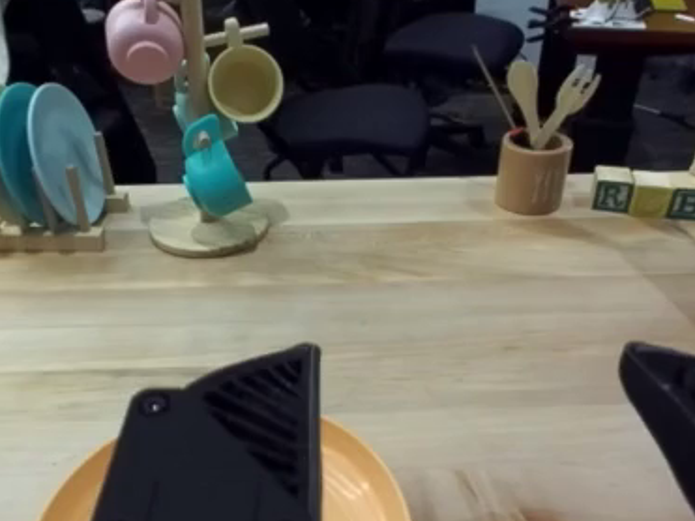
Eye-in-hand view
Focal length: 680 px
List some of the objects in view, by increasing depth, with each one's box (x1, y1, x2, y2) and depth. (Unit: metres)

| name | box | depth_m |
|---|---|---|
| teal mug | [184, 114, 253, 217] | 0.528 |
| blue plate | [28, 82, 107, 225] | 0.567 |
| wooden letter block | [629, 171, 674, 217] | 0.586 |
| wooden letter block | [592, 167, 635, 214] | 0.588 |
| wooden utensil cup | [495, 131, 573, 216] | 0.588 |

